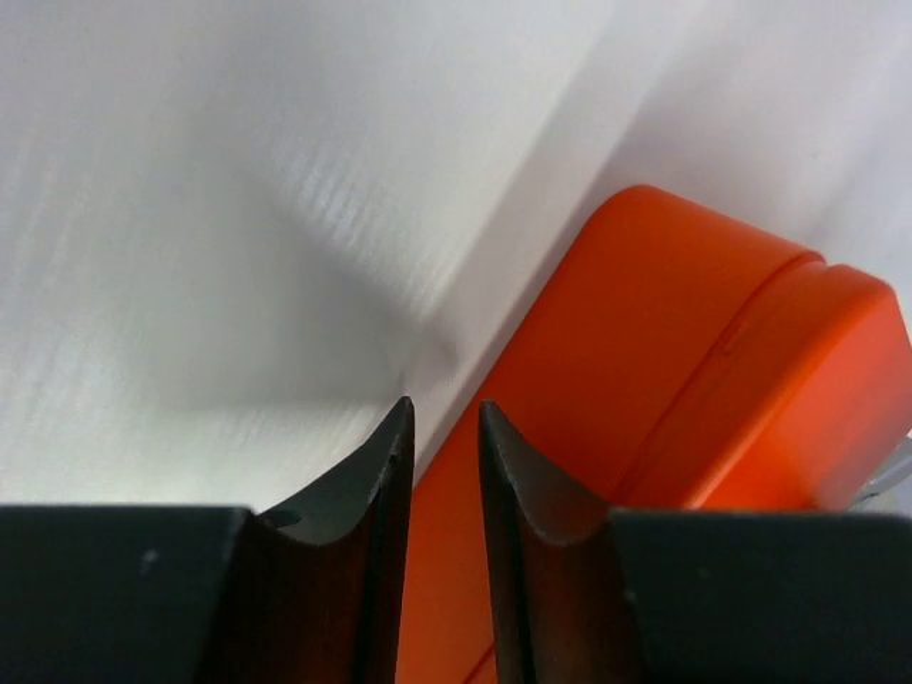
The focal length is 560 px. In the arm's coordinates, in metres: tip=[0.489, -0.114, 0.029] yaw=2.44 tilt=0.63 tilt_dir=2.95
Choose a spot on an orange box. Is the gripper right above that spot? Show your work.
Orange box: pixel (694, 364)
Where the gripper would land: (424, 392)
Offset right in the picture ≈ 0.041 m
Offset up in the picture ≈ 0.024 m
Picture right, in the arm's axes = (cos(yaw), sin(yaw)) = (cos(2.44), sin(2.44)) = (-0.764, 0.645)
Picture up, in the arm's axes = (-sin(yaw), cos(yaw)) = (-0.645, -0.764)
Move = offset right · picture right + offset up · picture up = 0.041 · (-0.764, 0.645) + 0.024 · (-0.645, -0.764) = (-0.047, 0.008) m
Goal = tip + move = (0.489, -0.114) + (-0.047, 0.008) = (0.442, -0.106) m
Length of the move = √((-0.047)² + 0.008²) = 0.048 m
Lined up (within 0.02 m)? 0.048 ≥ 0.02, so no
